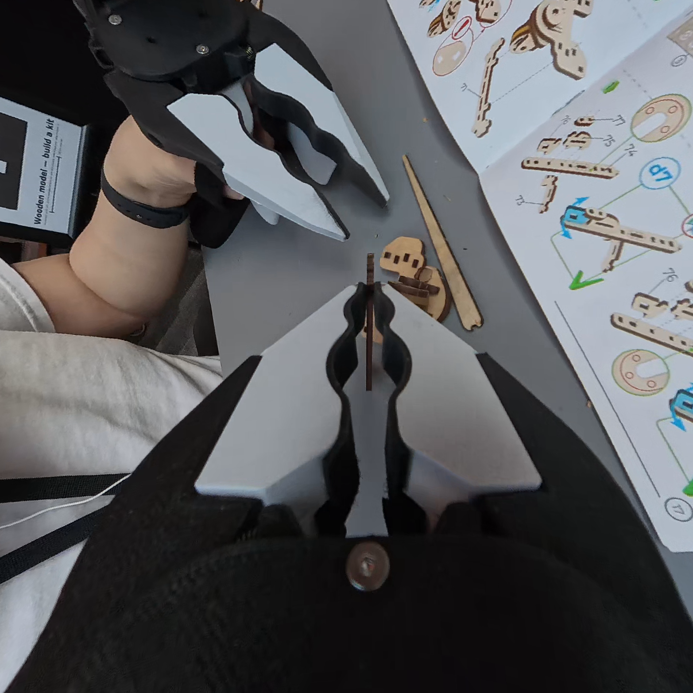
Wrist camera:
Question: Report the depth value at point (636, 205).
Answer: Roughly 0.107 metres.

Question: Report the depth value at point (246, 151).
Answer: Roughly 0.167 metres.

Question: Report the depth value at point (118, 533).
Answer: Roughly 0.064 metres.

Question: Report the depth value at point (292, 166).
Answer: Roughly 0.263 metres.

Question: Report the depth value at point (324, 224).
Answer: Roughly 0.171 metres.

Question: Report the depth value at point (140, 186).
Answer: Roughly 0.257 metres.

